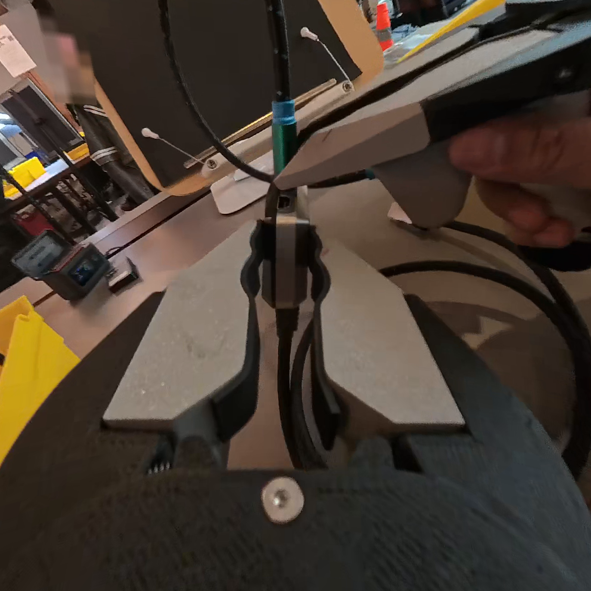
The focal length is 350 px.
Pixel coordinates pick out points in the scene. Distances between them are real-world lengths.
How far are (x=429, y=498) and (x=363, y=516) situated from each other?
1.0 cm

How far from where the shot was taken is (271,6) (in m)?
0.109

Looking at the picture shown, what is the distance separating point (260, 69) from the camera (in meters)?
0.398

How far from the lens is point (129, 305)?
0.431 m

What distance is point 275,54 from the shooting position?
0.387 feet

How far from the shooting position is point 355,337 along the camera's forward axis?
0.083 meters

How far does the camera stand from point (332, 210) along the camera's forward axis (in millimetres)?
394

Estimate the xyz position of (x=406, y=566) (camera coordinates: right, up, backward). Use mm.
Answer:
(14, -34, -48)

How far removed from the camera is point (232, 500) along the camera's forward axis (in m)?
0.053

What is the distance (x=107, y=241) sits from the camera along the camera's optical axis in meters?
0.629

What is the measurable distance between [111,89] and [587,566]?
0.506 meters

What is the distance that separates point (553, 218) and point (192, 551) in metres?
0.175

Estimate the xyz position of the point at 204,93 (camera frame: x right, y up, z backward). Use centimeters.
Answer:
(-11.1, 24.7, -39.4)

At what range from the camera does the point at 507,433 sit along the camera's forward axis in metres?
0.066

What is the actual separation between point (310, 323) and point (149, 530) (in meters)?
0.232

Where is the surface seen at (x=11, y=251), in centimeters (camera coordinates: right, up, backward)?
(-152.4, 24.6, -179.8)

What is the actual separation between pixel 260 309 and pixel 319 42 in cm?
33.1
